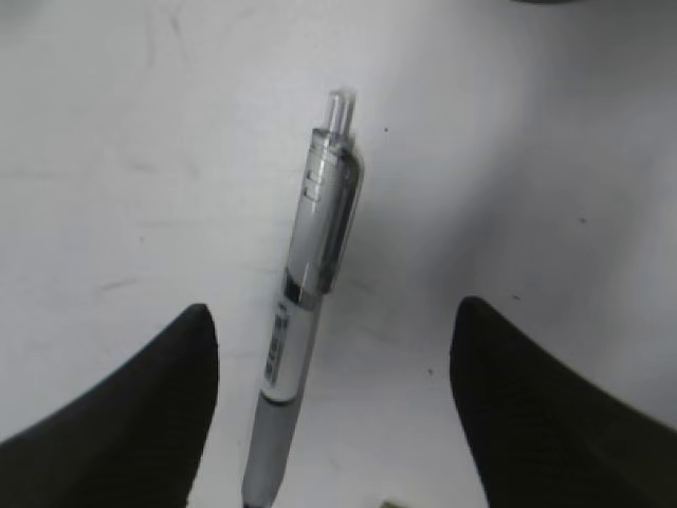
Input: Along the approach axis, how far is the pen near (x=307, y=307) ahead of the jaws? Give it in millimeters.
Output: Along the gripper's pointing direction, the pen near (x=307, y=307) lies ahead of the fingertips by 36 millimeters.
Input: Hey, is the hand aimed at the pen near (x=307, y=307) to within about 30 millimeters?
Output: yes
